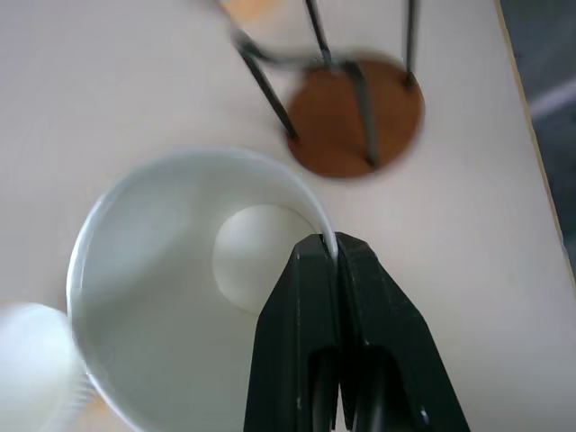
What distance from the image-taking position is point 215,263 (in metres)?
0.154

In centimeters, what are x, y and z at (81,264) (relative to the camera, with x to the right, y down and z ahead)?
(-5.5, 1.2, 9.3)

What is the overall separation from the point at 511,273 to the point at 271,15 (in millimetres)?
285

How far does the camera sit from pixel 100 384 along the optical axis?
8.3 centimetres

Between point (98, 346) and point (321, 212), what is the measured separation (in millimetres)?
66

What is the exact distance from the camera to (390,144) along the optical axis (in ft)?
0.854

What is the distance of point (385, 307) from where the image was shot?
65 millimetres

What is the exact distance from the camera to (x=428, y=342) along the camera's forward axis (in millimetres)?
60

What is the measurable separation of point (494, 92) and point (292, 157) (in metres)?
0.156

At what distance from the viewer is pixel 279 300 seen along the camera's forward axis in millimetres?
68

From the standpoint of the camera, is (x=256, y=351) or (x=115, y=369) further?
(x=115, y=369)

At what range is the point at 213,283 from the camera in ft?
0.503

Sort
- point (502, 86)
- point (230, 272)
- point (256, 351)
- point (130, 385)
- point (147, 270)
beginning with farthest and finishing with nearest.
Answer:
point (502, 86)
point (230, 272)
point (147, 270)
point (130, 385)
point (256, 351)

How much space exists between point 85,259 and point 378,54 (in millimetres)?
266

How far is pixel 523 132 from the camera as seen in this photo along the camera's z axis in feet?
0.805

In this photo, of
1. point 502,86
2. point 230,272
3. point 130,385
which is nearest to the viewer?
point 130,385

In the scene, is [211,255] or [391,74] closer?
[211,255]

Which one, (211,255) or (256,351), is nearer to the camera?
(256,351)

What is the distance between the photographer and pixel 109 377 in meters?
0.085

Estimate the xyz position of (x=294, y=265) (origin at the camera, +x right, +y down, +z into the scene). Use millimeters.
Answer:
(1, 10, 75)

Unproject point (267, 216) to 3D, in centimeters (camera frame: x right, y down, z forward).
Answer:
(-0.8, -0.1, 14.8)
